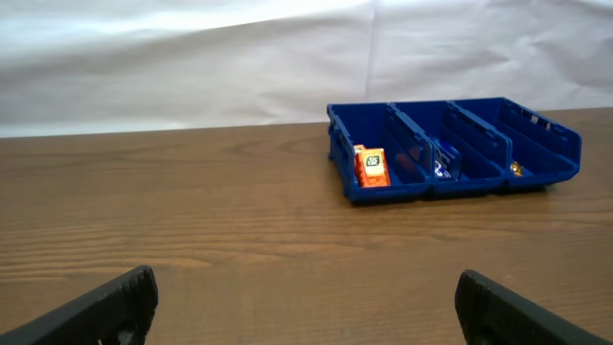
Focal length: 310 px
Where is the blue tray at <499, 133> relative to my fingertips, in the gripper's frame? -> right by 231 millimetres, down by 54 millimetres, forward by 314 millimetres
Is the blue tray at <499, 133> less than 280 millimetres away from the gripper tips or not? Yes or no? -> no
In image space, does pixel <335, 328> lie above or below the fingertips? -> below
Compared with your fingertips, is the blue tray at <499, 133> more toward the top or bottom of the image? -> top
